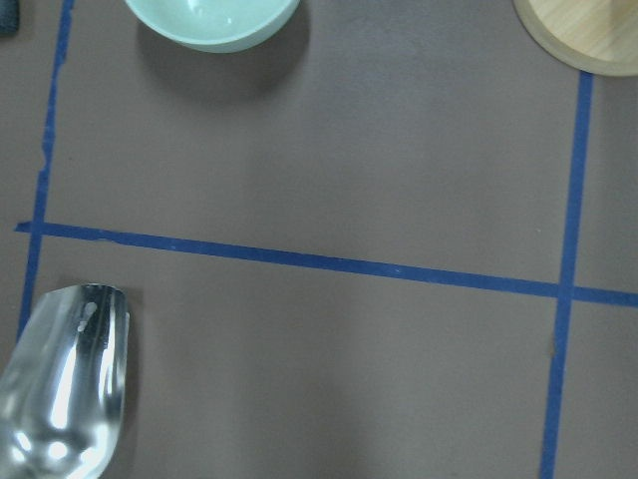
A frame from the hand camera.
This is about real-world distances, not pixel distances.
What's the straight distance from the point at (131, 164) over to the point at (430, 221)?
~232 mm.
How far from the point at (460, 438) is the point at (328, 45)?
~304 mm.
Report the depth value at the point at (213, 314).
~348 mm.
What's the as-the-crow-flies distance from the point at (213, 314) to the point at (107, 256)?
~95 mm.
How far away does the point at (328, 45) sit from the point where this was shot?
~347 mm.
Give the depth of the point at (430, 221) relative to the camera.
~336 mm.
